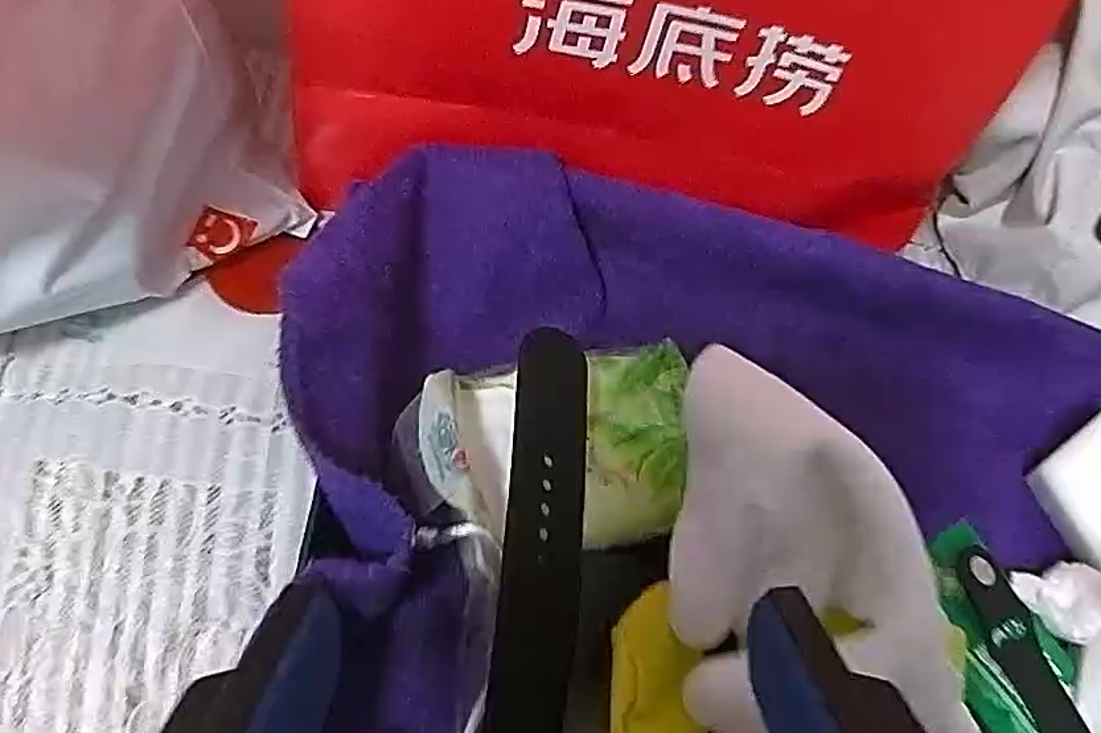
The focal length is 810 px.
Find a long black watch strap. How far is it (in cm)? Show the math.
Pixel: (535, 534)
Opposite edges: (498, 587), (580, 593)
Span in pixels = sqrt((580 - 498)^2 + (593 - 587)^2) = 82 px
Physical span ≈ 1.9 cm
Distance from the camera = focal length * physical span / span in pixels = 810 * 1.9 / 82 = 18.8 cm
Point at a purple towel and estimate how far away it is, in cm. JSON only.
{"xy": [714, 293], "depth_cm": 27.3}
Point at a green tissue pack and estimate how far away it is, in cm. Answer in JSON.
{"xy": [635, 441], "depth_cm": 21.6}
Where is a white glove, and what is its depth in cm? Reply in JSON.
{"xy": [793, 506], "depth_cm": 14.2}
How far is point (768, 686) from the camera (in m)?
0.102
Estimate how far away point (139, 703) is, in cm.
18.0
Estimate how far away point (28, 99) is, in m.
0.155
